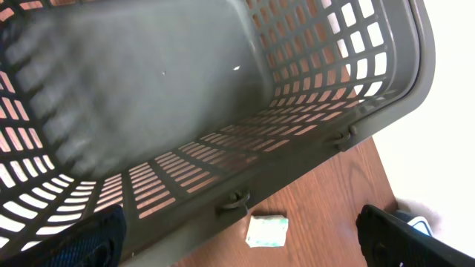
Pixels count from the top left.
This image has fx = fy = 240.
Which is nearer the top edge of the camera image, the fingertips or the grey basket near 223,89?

The grey basket near 223,89

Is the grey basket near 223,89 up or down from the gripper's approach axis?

Down

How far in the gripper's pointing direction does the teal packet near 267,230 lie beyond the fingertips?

24.8 centimetres

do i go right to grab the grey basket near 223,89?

No

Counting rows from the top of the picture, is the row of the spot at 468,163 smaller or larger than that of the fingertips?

Smaller

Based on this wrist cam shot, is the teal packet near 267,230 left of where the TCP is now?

No

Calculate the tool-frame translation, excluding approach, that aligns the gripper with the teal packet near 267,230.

5.3 centimetres to the right, then 28.0 centimetres down

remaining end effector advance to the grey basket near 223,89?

34.4 centimetres

